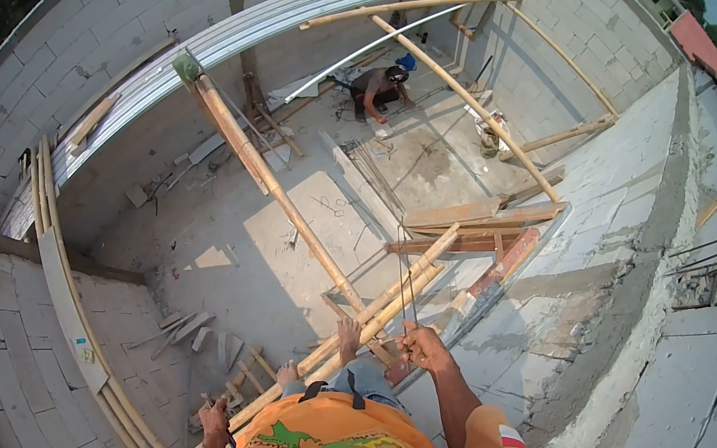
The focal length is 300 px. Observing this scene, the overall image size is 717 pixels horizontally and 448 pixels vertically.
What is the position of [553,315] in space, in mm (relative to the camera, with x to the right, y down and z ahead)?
(539, 245, 680)

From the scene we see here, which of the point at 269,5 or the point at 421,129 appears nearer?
the point at 269,5

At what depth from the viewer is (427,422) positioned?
0.690m

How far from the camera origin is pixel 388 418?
0.429 metres

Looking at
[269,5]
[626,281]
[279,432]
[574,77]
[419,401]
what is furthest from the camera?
[574,77]

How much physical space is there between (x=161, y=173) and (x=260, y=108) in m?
1.489

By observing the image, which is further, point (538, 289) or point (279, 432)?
point (538, 289)

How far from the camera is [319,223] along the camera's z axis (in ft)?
11.150

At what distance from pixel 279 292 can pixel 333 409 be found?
2667 mm

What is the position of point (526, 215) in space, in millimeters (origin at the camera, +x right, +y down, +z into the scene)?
(1032, -71, 1659)

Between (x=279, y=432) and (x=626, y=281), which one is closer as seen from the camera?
(x=279, y=432)

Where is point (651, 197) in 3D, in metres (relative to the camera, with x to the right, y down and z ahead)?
(0.964, -0.114, 0.635)

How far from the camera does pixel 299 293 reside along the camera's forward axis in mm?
2963

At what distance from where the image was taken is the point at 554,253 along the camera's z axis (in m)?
1.038

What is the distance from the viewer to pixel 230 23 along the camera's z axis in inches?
74.93

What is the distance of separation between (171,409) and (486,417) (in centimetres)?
252.8

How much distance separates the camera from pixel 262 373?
8.928 ft

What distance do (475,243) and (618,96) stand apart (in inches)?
116.59

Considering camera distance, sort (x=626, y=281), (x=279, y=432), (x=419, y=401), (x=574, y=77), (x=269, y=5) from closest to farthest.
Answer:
(x=279, y=432) < (x=626, y=281) < (x=419, y=401) < (x=269, y=5) < (x=574, y=77)

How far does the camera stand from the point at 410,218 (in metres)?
3.365

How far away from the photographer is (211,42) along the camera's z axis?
1734 millimetres

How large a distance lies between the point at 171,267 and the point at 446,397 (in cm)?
337.1

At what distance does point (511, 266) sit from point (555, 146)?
3.354 m
